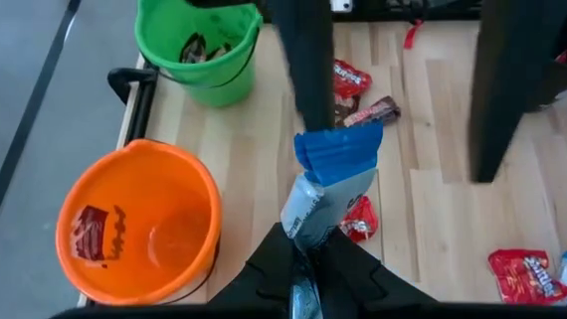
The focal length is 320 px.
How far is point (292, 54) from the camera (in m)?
0.10
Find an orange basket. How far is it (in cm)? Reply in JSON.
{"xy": [137, 232], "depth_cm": 42.5}
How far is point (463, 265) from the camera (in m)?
0.41
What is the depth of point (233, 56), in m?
0.39
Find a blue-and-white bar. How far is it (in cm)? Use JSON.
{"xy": [329, 184], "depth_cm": 8.3}
